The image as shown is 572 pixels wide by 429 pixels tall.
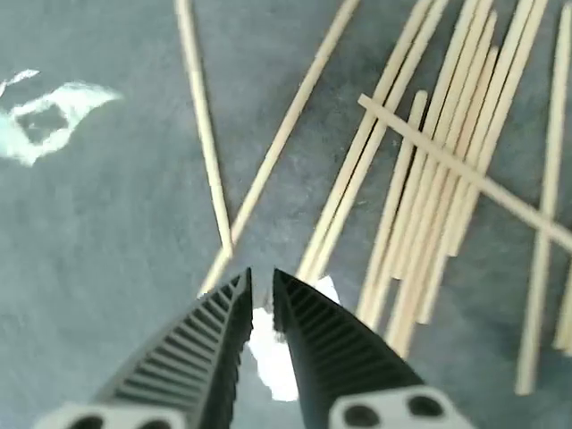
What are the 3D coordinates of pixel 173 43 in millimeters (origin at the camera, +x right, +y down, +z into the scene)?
(-44, -70, 169)

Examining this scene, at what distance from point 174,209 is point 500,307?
0.551 feet

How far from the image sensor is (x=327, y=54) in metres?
0.17

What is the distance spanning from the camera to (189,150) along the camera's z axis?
0.605 ft

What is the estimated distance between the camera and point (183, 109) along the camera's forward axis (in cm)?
17.8

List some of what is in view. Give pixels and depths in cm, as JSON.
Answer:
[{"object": "single stick", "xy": [201, 125], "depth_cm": 18.0}]

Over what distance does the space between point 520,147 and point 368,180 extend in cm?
6.6

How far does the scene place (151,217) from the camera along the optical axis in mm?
196

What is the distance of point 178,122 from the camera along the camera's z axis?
0.18 metres

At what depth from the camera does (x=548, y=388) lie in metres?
0.22

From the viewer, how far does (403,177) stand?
0.18 m

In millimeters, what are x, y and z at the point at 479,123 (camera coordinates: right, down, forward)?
(85, -37, 174)

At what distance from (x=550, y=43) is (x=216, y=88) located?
0.454ft

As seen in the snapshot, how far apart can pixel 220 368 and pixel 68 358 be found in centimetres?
17.8

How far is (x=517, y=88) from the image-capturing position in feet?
0.56
